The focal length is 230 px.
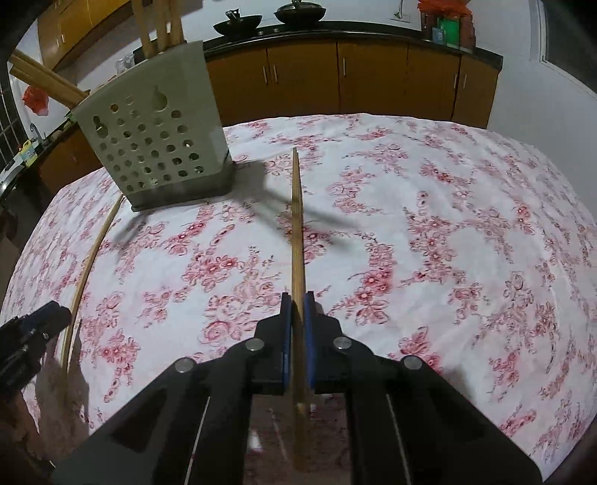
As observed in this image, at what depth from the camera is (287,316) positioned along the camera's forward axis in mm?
92

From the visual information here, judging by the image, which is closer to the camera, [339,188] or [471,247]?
[471,247]

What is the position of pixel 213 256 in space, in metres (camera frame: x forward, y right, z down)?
(0.164, -0.063, 0.010)

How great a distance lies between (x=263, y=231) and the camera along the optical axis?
0.175 m

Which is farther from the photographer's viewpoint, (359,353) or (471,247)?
(471,247)

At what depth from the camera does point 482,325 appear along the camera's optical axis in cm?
10.6

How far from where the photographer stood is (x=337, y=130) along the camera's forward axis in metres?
0.271

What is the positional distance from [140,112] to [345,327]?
21.8 centimetres

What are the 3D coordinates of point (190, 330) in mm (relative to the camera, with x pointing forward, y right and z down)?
(129, -69, 56)

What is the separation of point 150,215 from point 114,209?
0.262 feet

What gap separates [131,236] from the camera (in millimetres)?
191

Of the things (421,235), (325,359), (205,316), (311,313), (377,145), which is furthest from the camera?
(377,145)

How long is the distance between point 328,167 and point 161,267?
0.592 feet

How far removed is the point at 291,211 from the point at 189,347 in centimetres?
12.6

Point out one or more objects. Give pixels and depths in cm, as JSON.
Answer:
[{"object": "holder", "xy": [157, 138], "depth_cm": 15.4}]

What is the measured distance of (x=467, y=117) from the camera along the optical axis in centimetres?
110.1

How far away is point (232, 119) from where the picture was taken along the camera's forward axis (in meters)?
1.248

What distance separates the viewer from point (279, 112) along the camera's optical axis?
1.227 metres
